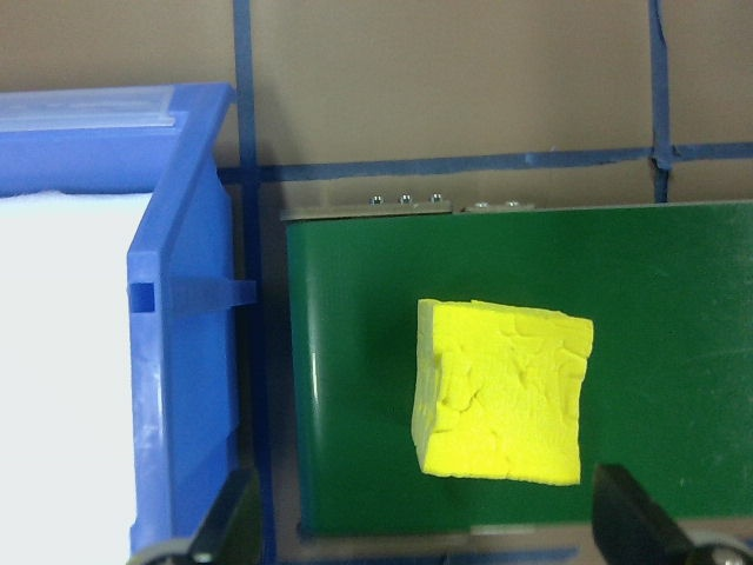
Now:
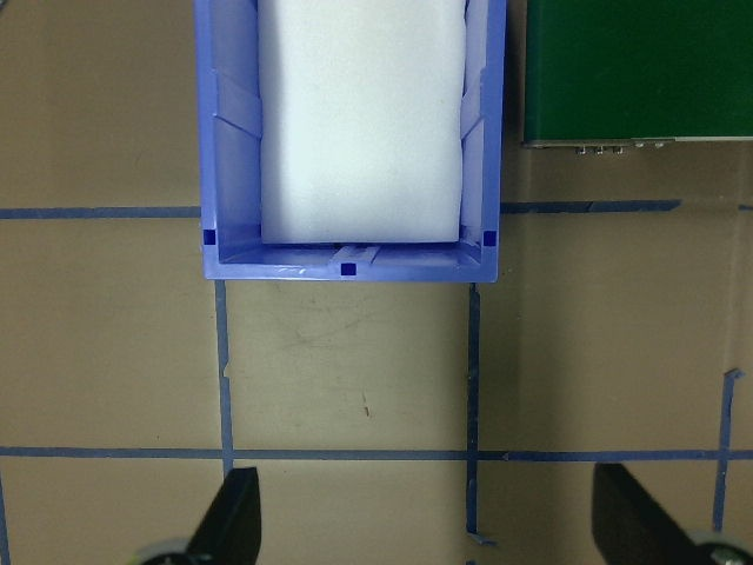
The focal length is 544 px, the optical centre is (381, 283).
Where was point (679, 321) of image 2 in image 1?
out of view
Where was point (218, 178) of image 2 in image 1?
out of view
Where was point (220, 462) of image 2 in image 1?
out of view
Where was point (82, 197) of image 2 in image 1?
out of view
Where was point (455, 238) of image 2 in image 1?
out of view
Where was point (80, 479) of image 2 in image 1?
out of view
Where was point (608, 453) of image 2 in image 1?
out of view
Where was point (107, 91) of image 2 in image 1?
out of view
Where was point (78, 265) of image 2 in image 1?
out of view
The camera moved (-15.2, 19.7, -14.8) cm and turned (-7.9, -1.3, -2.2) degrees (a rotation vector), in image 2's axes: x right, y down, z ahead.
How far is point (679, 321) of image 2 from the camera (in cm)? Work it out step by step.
Same point in image 1: out of view, so can't triangulate
Depth by eye: about 49.7 cm
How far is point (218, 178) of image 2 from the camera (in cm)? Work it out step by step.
Same point in image 1: out of view, so can't triangulate
Depth by eye: about 37.1 cm
